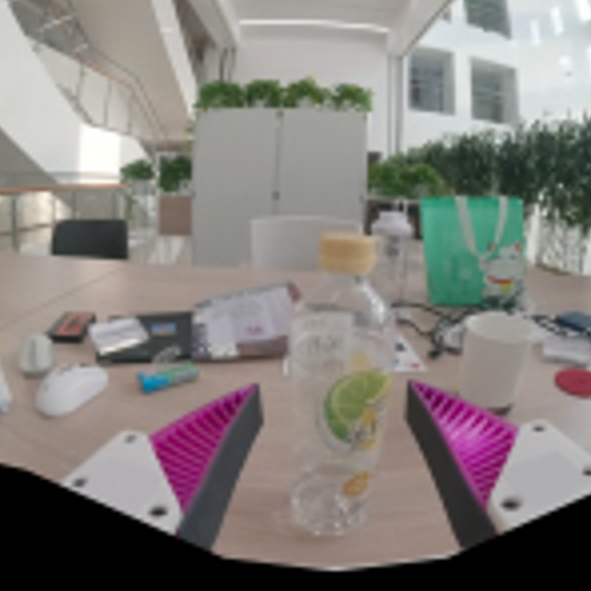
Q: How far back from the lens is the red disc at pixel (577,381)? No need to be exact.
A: 15 in
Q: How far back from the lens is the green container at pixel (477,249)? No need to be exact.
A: 28 in
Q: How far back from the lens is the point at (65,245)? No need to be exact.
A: 57 in
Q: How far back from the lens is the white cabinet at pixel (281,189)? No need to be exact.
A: 119 in
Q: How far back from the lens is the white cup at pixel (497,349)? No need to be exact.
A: 13 in
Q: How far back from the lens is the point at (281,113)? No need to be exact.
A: 112 in
